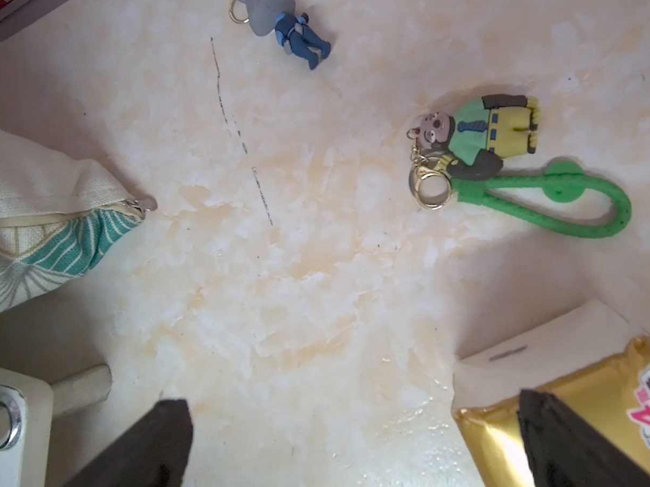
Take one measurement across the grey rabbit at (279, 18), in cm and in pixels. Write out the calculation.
Real span ≈ 3.1 cm
Endpoints: (258, 35), (295, 7)
Span in the image = √((295 − 258)² + (35 − 7)²) = 46 px
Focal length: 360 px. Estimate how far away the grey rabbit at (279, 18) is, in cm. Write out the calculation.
Distance from the camera = focal length × real span / span in the image = 360 × 3.1 / 46 = 24.3 cm
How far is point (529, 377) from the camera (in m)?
0.15
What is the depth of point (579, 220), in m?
0.20
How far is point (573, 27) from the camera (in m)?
0.21
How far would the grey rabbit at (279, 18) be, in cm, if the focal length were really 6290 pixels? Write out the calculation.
Distance from the camera = focal length × real span / span in the image = 6290 × 3.1 / 46 = 423.9 cm
